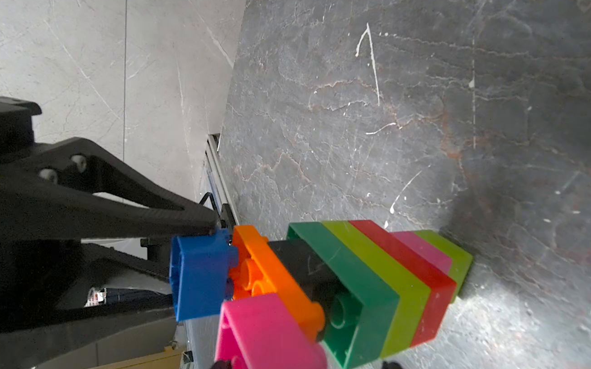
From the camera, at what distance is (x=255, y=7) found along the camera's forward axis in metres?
0.495

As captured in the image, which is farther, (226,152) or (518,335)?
(226,152)

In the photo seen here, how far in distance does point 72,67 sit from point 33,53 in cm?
5.2

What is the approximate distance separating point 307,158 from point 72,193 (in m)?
0.243

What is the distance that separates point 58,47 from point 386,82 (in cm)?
57.3

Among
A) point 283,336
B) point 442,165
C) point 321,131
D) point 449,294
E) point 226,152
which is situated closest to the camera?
point 283,336

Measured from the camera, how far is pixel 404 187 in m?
0.218

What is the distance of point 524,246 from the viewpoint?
148 mm

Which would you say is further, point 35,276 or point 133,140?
point 133,140

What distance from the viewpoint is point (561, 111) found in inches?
5.43

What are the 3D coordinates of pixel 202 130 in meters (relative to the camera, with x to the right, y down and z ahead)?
(-0.212, -0.114, 0.719)

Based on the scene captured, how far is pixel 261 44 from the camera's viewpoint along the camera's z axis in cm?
46.7

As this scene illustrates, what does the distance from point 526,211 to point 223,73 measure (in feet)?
2.057

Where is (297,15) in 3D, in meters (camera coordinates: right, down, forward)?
(0.003, -0.186, 0.372)

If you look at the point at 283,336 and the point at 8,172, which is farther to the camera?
the point at 8,172

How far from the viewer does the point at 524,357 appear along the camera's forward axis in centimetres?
14.4

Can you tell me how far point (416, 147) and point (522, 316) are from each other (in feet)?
0.370

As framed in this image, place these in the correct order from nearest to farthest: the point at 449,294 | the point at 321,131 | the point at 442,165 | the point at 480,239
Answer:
the point at 449,294 < the point at 480,239 < the point at 442,165 < the point at 321,131

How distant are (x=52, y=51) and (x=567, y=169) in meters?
0.697

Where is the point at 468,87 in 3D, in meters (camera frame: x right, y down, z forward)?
(0.104, -0.053, 0.179)

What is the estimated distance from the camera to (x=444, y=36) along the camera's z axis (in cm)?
19.5

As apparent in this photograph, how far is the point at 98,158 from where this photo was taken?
0.147 m

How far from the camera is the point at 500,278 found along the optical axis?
0.157m
